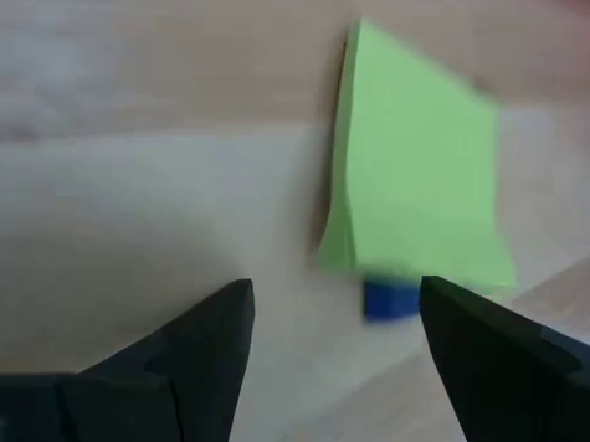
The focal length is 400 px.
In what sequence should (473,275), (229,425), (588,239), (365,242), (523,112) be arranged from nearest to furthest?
(229,425) → (365,242) → (473,275) → (523,112) → (588,239)

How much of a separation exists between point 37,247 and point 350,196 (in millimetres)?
77

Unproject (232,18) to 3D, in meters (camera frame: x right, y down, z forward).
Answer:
(-0.017, -0.054, 0.108)

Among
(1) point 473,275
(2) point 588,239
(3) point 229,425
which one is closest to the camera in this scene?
(3) point 229,425

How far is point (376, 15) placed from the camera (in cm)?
13.5

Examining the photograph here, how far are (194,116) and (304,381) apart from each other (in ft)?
0.281

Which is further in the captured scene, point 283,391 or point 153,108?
point 283,391

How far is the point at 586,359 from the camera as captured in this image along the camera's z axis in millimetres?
61

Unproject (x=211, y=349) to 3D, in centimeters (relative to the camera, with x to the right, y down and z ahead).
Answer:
(-1.5, 2.3, 7.3)

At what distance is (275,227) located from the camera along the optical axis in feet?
0.385

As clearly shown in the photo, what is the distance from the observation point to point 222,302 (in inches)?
3.44

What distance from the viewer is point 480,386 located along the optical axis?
0.077m

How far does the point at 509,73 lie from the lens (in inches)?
7.05

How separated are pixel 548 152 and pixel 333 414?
0.545 ft

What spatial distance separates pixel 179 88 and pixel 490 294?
6.10 inches

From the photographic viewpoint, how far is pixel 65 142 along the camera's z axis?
0.088 metres

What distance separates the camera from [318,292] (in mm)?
127

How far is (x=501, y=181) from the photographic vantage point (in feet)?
0.587

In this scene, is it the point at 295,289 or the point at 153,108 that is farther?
the point at 295,289

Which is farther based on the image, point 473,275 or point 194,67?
point 473,275

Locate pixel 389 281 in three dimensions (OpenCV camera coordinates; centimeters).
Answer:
(3.2, 2.1, 13.7)

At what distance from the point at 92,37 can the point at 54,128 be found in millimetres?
22
